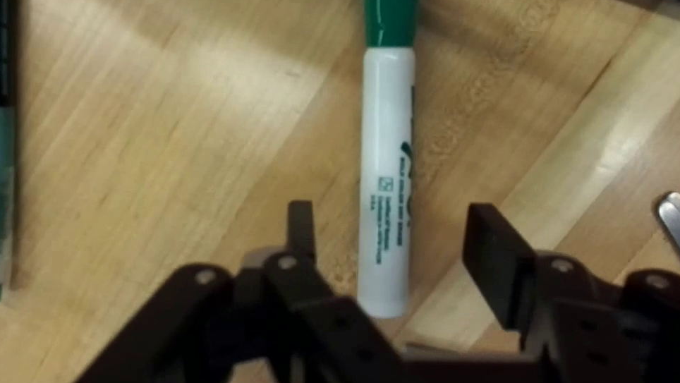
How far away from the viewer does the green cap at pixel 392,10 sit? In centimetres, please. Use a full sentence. The range from the camera to the green cap at pixel 392,10 is 16.5cm.
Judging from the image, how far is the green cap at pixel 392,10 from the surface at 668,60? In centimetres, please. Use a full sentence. Measured point to point, the green cap at pixel 392,10 and the surface at 668,60 are 9.6cm apart.
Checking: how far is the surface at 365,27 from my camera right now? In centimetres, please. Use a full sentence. The depth at the surface at 365,27 is 17.1cm.
